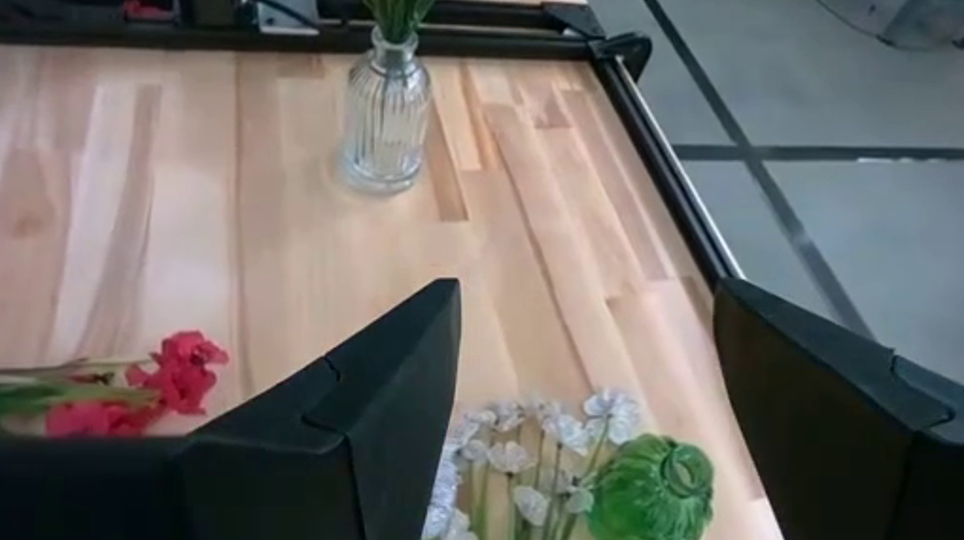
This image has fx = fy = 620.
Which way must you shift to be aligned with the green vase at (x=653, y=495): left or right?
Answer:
Right
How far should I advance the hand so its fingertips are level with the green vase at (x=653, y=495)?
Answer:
0.154 meters
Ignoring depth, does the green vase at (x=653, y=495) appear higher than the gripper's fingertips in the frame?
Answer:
No
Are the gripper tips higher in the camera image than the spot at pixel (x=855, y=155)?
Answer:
No
